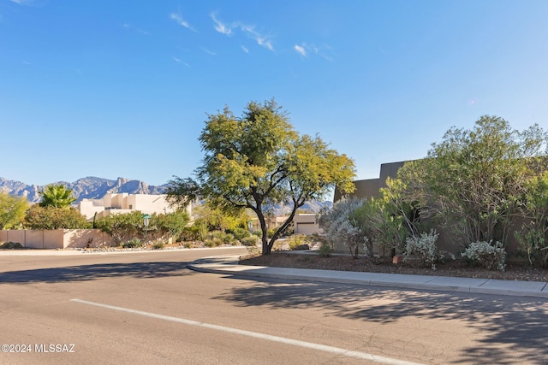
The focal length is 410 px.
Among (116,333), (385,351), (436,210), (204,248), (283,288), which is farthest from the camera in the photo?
(204,248)

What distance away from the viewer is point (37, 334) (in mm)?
7023

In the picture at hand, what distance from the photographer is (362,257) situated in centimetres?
1725

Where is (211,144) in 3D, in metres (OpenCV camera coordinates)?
(-2.79, -1.67, 18.03)

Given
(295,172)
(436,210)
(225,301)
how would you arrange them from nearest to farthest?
(225,301) → (436,210) → (295,172)

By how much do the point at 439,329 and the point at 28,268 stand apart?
1932 centimetres

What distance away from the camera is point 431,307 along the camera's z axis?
29.1 ft

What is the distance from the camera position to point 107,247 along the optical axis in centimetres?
3909

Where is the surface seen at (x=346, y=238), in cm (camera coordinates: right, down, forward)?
(277, 216, 1559)

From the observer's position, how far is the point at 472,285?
1082 centimetres

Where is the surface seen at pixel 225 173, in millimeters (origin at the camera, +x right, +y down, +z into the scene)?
(-1893, -369, 15938)

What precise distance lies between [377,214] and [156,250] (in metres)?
24.3

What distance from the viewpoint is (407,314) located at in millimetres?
8234

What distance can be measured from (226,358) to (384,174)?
15.2 meters

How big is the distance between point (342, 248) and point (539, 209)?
9.18 meters

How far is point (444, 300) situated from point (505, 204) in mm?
4772

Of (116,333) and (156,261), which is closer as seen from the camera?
(116,333)

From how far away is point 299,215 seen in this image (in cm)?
5994

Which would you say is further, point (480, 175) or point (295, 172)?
point (295, 172)

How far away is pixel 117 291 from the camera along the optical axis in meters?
11.9

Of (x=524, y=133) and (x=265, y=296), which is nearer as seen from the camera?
(x=265, y=296)

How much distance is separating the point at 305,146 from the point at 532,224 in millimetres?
9346

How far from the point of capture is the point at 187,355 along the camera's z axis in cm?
578
